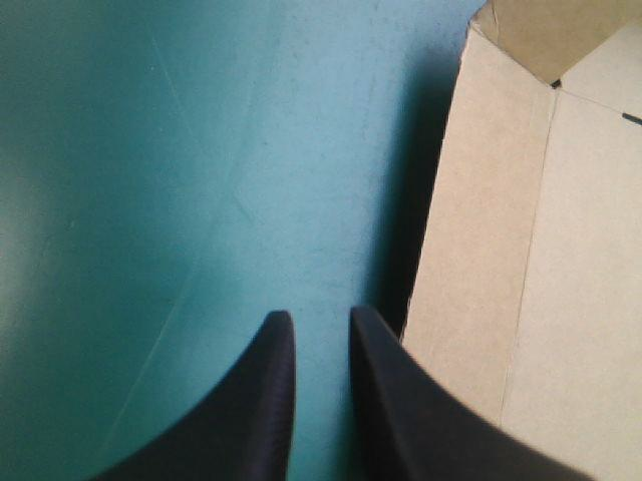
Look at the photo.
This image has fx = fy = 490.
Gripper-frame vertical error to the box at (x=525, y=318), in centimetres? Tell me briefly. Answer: The gripper should go 10.9 cm down.
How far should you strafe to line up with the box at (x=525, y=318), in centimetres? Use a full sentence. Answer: The horizontal offset in the image from the tool tip to the box at (x=525, y=318) is 13.8 cm right.
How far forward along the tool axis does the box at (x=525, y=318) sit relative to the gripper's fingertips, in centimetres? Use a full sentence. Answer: The gripper's remaining advance to be level with the box at (x=525, y=318) is 18.3 cm.
